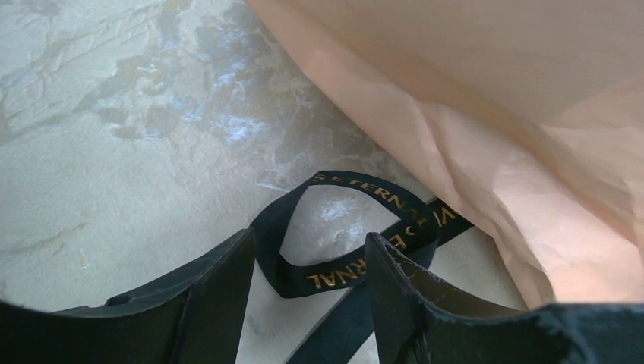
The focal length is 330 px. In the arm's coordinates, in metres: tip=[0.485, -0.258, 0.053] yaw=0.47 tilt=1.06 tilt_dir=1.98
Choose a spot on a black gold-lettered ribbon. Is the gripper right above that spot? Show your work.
Black gold-lettered ribbon: at (430, 224)
Going straight down, the gripper lands at: (305, 240)
Gap right in the image: about 0.072 m
Gap up in the image: about 0.011 m
Image right, in the arm's axes = (cos(yaw), sin(yaw)) = (cos(0.47), sin(0.47)) = (0.892, 0.453)
Image up, in the arm's axes = (-sin(yaw), cos(yaw)) = (-0.453, 0.892)
Move = gap right * image right + gap up * image up = 0.072 * (0.892, 0.453) + 0.011 * (-0.453, 0.892) = (0.059, 0.042) m
Goal = tip + move = (0.485, -0.258) + (0.059, 0.042) = (0.544, -0.216) m
Distance to move = sqrt(0.059^2 + 0.042^2) = 0.072 m
Lined up (within 0.02 m)? 0.072 >= 0.02, so no
